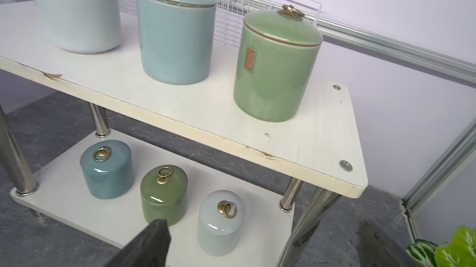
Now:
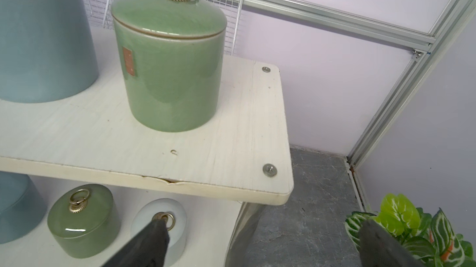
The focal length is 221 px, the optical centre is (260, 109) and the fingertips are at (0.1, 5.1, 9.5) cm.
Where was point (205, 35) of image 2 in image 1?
[310, 44]
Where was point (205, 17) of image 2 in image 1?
[308, 32]
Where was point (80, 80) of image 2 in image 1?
[200, 74]
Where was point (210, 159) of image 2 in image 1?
[295, 146]
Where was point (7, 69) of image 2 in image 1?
[164, 58]
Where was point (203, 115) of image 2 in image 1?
[290, 111]
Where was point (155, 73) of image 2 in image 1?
[268, 69]
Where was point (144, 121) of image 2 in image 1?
[245, 108]
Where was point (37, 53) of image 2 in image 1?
[184, 49]
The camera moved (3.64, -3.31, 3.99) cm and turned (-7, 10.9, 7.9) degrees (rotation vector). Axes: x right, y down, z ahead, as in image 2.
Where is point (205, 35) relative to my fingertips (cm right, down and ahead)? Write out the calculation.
In image 1: (310, 44)
Lens distortion: small
Corrected for the turn = (310, 44) rotated by (7, -10.9, -7.9) degrees = (257, 12)
Shift in x = 257 - 205 = 52 px
Pixels from centre = 257 - 260 = -3 px
Depth = (focal length * move right - pixels from centre * move ahead) / shift = (221 * 3.64 - (-3) * 3.99) / 52 = (804.44 - (-11.97)) / 52 = 816.41 / 52 = 15.7 cm
Right of the camera ~ -3.9 cm
Down from the camera ~ -4.9 cm
From the fingertips = (right, down, depth) - fingertips = (-3.9, -4.9, 15.7) - (0.1, 5.1, 9.5) = (-4.0, -10.0, 6.2) cm
Would closing now pinch that exact spot? no
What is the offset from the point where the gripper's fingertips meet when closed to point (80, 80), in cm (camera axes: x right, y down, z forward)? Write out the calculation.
In image 1: (200, 74)
Lens distortion: small
Corrected for the turn = (200, 74) rotated by (7, -10.9, -7.9) degrees = (143, 54)
Shift in x = 143 - 80 = 63 px
Pixels from centre = 143 - 260 = -117 px
Depth = (focal length * move right - pixels from centre * move ahead) / shift = (221 * 3.64 - (-117) * 3.99) / 63 = (804.44 - (-466.83)) / 63 = 1271.27 / 63 = 20.2 cm
Right of the camera ~ -16.5 cm
Down from the camera ~ -2.5 cm
From the fingertips = (right, down, depth) - fingertips = (-16.5, -2.5, 20.2) - (0.1, 5.1, 9.5) = (-16.6, -7.6, 10.7) cm
Would closing now pinch that exact spot? no
